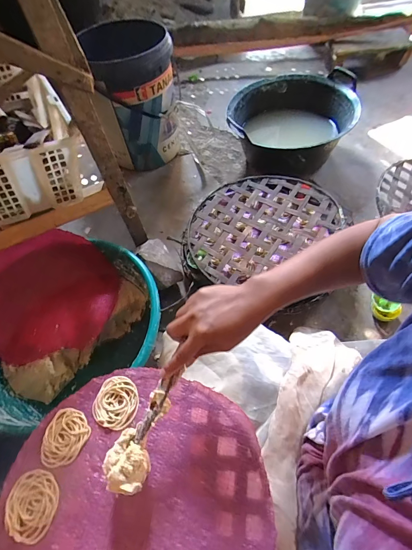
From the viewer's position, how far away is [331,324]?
2.567 feet

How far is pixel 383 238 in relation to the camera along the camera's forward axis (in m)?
0.389

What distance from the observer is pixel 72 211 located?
2.402 feet

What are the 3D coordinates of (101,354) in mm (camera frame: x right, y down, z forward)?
(-274, 208, 819)

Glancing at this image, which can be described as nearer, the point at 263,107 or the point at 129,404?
the point at 129,404

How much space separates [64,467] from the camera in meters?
0.439

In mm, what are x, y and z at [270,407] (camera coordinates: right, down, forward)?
(114, 235, 554)

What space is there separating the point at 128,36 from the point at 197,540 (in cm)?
130.1

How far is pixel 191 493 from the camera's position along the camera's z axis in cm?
41.3

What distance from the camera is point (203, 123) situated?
1.338 m

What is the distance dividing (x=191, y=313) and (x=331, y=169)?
2.964ft

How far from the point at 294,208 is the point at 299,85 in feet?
1.803

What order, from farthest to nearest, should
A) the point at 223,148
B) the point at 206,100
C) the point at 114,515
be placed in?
the point at 206,100 → the point at 223,148 → the point at 114,515

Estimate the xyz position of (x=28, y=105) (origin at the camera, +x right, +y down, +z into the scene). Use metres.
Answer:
(-0.481, -0.458, 0.845)

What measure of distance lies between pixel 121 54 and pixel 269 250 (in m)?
0.880

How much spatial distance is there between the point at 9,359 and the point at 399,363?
0.780 meters

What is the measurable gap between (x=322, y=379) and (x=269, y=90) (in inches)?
40.53

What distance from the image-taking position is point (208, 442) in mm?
441

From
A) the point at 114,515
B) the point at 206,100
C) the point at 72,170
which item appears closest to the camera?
the point at 114,515

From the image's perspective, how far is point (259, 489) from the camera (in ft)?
1.329

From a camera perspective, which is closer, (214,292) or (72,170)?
(214,292)

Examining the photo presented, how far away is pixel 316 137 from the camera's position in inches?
42.93

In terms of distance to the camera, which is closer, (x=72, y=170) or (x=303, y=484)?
(x=303, y=484)
